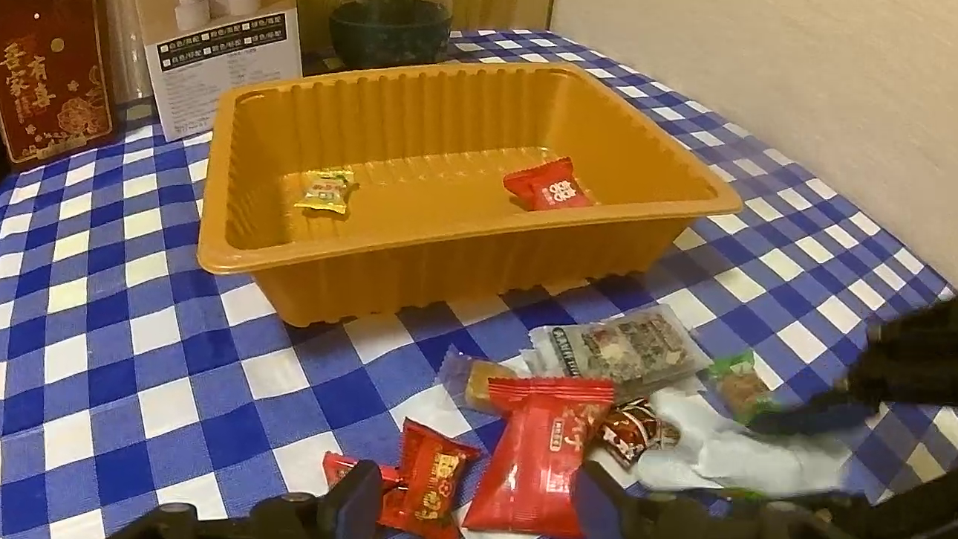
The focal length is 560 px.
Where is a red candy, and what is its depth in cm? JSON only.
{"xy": [549, 185], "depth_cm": 33.4}
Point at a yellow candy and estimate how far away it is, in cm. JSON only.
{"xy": [327, 191], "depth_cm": 33.4}
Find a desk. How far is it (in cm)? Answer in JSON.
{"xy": [88, 351], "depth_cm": 24.0}
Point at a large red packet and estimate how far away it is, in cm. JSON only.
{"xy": [541, 462], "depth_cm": 19.9}
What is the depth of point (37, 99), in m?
0.32
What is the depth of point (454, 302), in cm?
29.2
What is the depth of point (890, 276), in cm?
36.7
